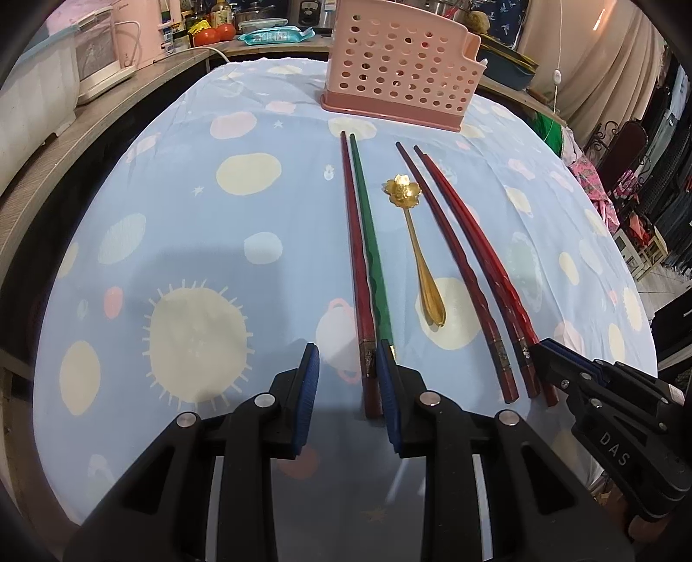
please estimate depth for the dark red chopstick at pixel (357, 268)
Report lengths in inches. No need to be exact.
It's about 6 in away.
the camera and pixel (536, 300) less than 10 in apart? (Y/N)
Y
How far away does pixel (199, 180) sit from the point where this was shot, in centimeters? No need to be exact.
18 cm from the camera.
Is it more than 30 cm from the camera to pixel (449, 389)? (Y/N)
N
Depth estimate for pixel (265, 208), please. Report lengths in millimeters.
Roughly 169 mm from the viewpoint.
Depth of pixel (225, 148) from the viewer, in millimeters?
It's roughly 199 mm from the lens.
